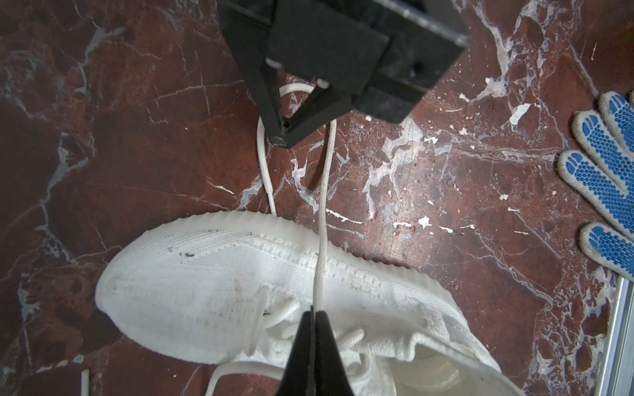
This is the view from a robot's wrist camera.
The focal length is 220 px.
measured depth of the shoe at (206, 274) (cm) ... 13.4
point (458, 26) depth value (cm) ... 6.0
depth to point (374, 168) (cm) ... 18.3
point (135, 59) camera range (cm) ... 15.6
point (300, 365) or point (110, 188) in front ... point (300, 365)
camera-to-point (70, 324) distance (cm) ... 14.9
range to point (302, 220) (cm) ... 17.4
